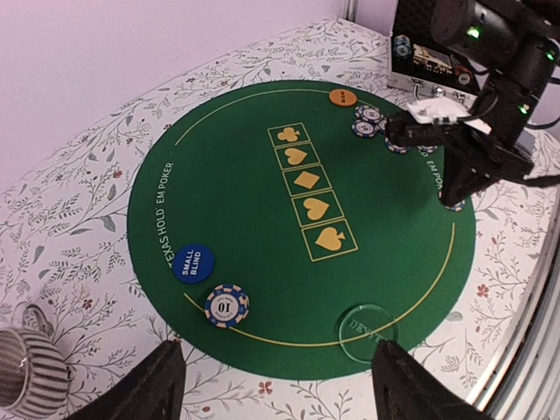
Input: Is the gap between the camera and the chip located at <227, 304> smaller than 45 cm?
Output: Yes.
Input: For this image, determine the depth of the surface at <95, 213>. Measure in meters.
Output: Depth: 0.369 m.
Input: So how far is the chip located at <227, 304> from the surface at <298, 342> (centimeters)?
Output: approx 8.0 cm
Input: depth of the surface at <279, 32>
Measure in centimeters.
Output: 66.0 cm, roughly.
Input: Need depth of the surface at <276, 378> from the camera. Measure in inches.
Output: The depth is 10.0 in.
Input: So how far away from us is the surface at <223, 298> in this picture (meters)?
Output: Looks like 0.280 m.
